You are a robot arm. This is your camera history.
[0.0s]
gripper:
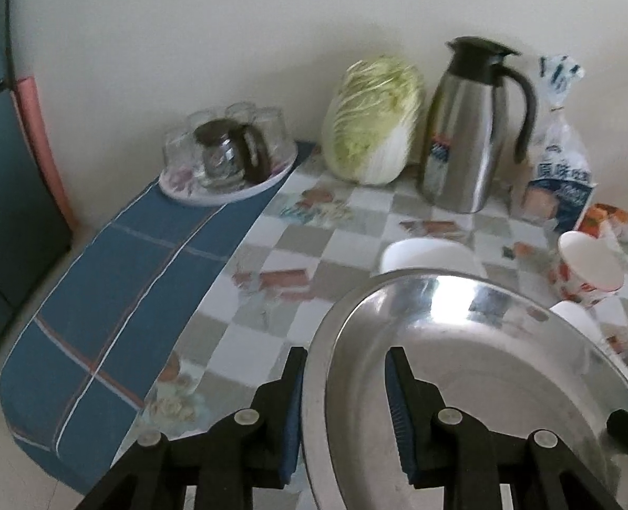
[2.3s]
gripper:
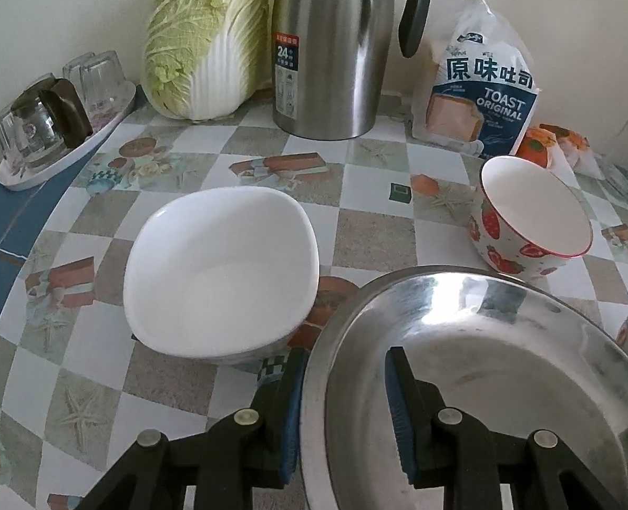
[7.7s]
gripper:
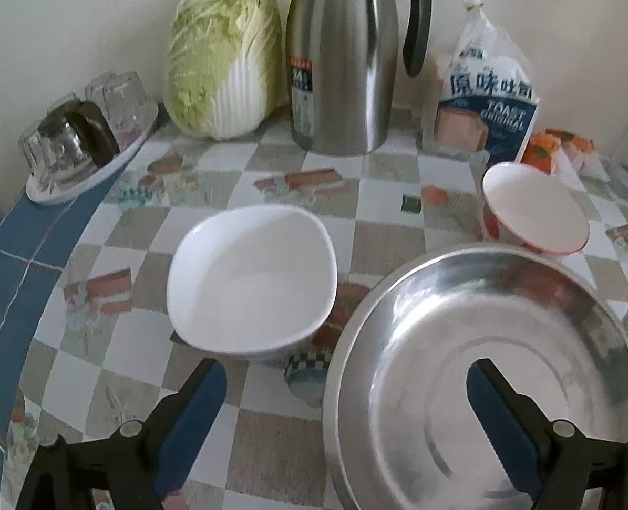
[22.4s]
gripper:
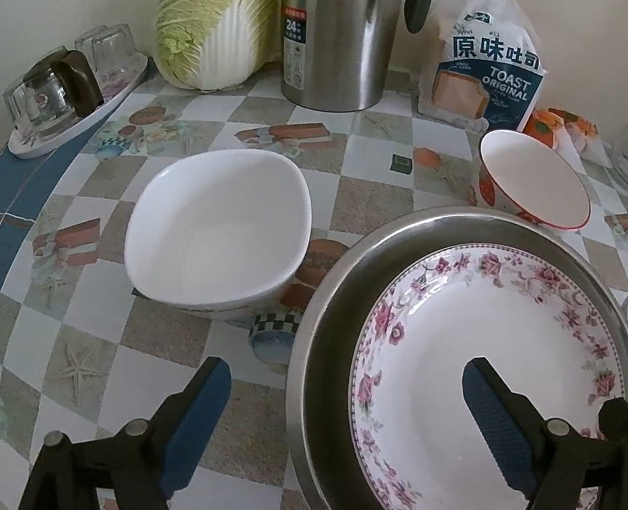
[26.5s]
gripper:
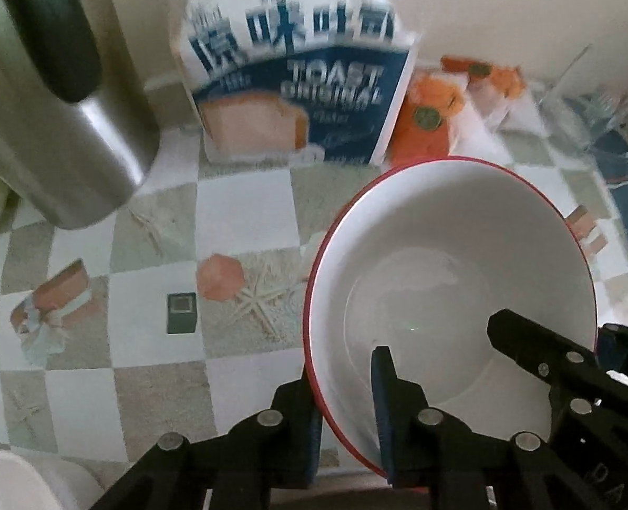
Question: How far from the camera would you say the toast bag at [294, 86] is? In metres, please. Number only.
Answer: 0.149

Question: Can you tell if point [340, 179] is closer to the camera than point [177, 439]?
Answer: No

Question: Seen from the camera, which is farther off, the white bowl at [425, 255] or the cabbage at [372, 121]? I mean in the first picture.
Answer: cabbage

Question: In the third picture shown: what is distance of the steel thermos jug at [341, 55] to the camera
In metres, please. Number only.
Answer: 0.283

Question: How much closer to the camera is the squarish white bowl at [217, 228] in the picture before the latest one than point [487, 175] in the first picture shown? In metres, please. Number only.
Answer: 0.196

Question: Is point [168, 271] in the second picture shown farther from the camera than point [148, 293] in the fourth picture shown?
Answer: Yes

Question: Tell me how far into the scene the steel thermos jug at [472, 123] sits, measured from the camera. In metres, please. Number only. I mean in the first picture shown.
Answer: 0.388

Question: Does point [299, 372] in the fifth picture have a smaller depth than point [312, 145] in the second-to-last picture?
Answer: Yes

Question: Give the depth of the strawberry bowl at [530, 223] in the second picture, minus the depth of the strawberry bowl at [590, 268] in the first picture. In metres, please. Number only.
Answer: -0.085

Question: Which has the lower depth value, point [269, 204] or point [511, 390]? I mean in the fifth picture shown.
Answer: point [511, 390]

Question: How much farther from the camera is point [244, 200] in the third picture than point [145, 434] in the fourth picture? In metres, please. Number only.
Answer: 0.260

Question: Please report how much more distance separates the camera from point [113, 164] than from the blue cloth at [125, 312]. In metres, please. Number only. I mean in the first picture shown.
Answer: 0.553

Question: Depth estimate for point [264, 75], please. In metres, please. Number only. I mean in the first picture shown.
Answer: 0.592

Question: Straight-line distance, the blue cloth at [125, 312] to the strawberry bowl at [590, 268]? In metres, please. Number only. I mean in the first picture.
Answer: 0.638

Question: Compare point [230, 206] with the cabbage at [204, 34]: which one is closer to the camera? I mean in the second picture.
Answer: point [230, 206]

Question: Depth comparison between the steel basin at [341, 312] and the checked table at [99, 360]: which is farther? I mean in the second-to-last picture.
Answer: checked table

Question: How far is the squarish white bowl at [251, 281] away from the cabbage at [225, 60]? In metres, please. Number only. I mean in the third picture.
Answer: 0.233

